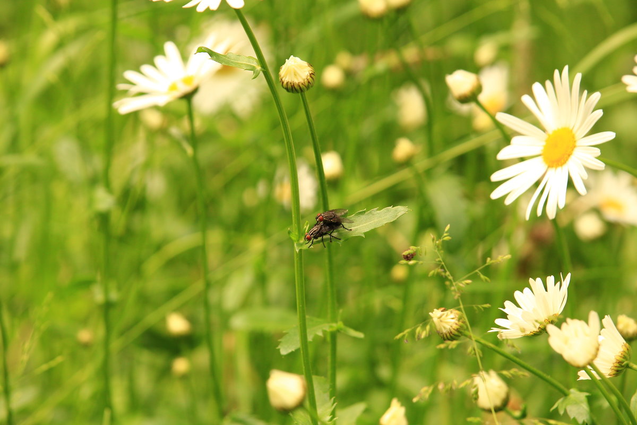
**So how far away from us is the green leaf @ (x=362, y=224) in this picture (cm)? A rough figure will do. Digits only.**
26

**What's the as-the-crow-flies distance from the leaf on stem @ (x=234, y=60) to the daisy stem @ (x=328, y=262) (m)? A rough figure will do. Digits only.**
0.07

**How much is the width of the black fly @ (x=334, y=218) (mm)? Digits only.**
5

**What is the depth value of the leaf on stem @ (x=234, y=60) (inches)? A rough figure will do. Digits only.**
10

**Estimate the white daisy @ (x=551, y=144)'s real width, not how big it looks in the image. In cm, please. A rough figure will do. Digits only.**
4

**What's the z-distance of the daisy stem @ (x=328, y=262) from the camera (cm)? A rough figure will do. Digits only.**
28

